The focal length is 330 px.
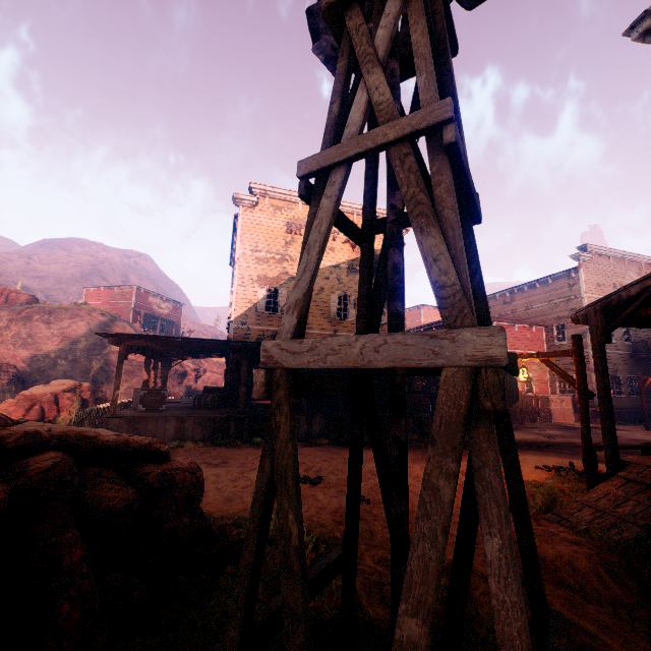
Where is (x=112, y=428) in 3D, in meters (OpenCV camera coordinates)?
(-7.15, 3.46, 10.91)

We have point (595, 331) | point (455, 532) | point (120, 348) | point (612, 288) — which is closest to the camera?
point (455, 532)

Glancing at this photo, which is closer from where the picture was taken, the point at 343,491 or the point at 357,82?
the point at 357,82

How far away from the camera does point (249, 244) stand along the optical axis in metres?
17.4

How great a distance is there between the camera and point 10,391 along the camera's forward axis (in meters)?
19.7

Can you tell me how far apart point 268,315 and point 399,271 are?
15.1 m

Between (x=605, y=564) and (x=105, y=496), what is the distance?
5.30 meters

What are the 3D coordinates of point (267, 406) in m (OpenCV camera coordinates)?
(-3.11, 4.30, 17.33)

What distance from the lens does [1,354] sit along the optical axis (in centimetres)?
2141

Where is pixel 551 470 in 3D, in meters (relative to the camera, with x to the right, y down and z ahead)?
(6.13, 3.93, 8.82)

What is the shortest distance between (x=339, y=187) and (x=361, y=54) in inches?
45.1

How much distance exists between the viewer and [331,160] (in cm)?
227

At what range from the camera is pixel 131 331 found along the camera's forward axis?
27922mm

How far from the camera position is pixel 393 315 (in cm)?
239

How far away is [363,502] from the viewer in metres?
6.11

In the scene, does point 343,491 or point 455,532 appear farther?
point 343,491

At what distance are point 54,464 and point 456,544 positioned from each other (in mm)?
3352

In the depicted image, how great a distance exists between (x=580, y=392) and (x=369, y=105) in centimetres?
752

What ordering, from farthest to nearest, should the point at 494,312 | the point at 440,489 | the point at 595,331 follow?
the point at 494,312, the point at 595,331, the point at 440,489

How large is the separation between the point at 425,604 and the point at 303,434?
1194cm

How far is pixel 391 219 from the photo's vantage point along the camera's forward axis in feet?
8.30

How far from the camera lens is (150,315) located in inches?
1786

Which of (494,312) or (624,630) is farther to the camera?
(494,312)
